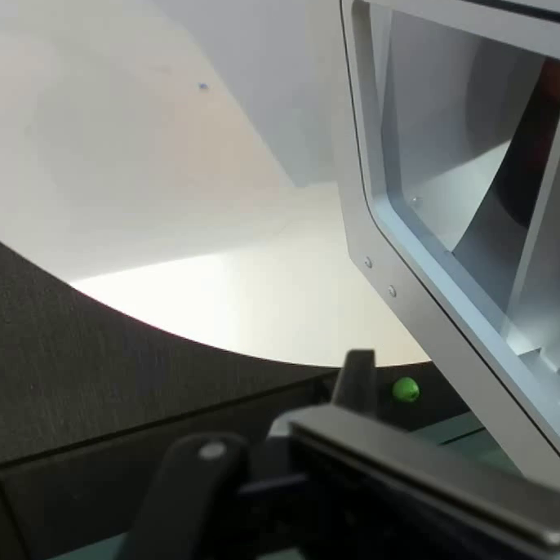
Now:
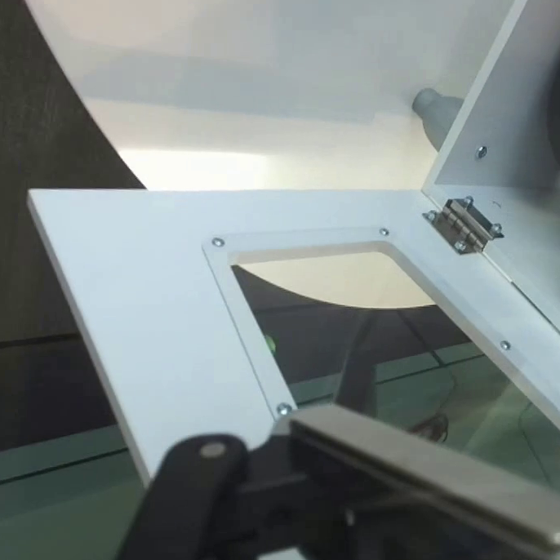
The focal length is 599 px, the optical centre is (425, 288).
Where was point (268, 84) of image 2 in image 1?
[183, 182]
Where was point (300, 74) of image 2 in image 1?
[212, 165]
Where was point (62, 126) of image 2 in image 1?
hidden
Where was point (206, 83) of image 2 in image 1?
[117, 198]
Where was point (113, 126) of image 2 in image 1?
[44, 257]
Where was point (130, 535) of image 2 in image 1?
on the gripper
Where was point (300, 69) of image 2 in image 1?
[210, 160]
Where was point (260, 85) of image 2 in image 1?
[175, 185]
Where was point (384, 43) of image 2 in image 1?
[293, 111]
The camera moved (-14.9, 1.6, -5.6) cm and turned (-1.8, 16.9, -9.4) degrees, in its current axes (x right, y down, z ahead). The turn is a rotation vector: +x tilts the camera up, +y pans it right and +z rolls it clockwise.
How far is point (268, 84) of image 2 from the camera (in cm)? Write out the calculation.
Match in image 1: (183, 182)
Lens distortion: small
Corrected for the turn = (183, 182) rotated by (1.8, -16.9, 9.4) degrees = (-32, 79)
Parallax in x = -32 - 268 = -300 px
Pixels from centre = -32 - 425 = -457 px
Depth = (focal length · move right - pixels from centre · move ahead) / parallax = (599 · (-14.9) - (-457) · (-5.6)) / (-300) = (-8925.1 - 2559.2) / (-300) = -11484.3 / (-300) = 38.3 cm
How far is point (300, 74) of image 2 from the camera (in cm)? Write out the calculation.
Match in image 1: (212, 165)
Lens distortion: small
Corrected for the turn = (212, 165) rotated by (1.8, -16.9, 9.4) degrees = (11, 68)
Parallax in x = 11 - 300 = -289 px
Pixels from centre = 11 - 425 = -414 px
Depth = (focal length · move right - pixels from centre · move ahead) / parallax = (599 · (-14.9) - (-414) · (-5.6)) / (-289) = (-8925.1 - 2318.4) / (-289) = -11243.5 / (-289) = 38.9 cm
